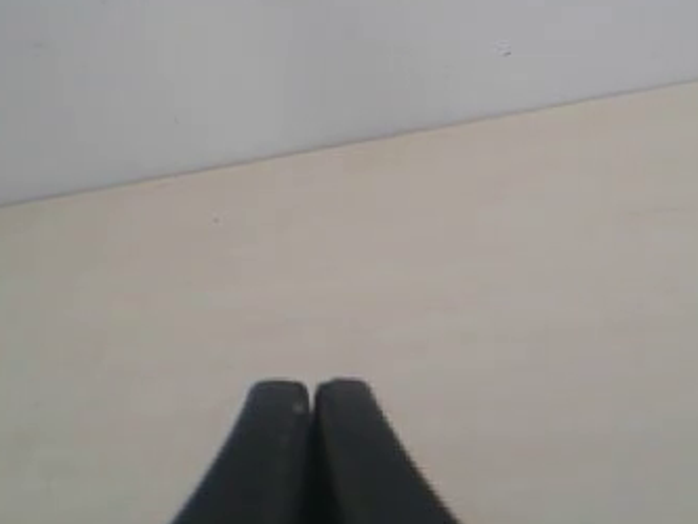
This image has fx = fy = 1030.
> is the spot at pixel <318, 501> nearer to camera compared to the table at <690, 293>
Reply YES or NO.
YES
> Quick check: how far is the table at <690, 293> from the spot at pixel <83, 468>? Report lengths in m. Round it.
0.27 m
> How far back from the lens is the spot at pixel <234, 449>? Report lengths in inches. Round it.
4 in
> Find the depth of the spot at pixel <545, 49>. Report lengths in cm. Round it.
58 cm
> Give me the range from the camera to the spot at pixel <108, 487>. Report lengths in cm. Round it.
46 cm
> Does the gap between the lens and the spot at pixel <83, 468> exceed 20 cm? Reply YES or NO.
YES
